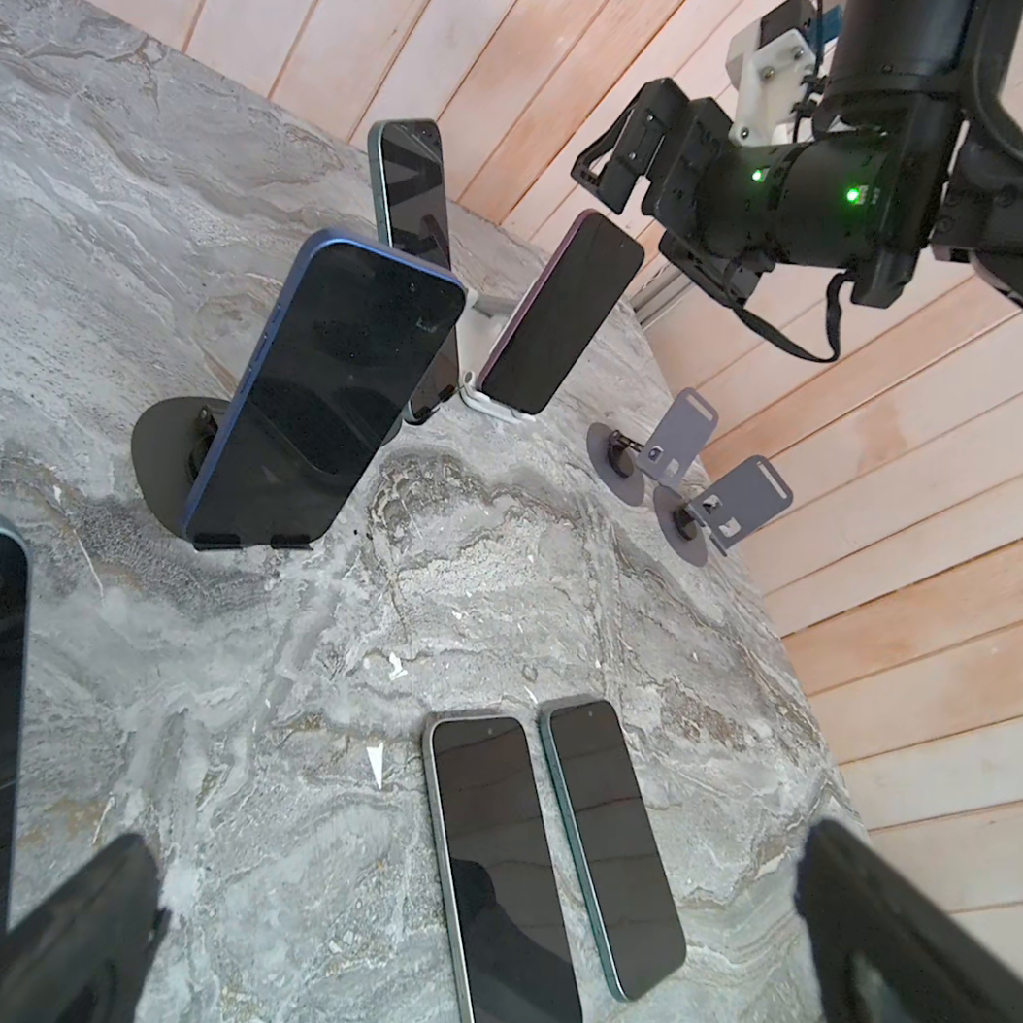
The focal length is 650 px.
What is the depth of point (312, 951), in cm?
26.5
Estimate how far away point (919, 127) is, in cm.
28.7
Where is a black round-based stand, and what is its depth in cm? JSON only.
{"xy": [175, 433], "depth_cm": 32.9}
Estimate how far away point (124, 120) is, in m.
0.409
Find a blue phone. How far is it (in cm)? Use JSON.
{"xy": [369, 308], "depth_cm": 23.9}
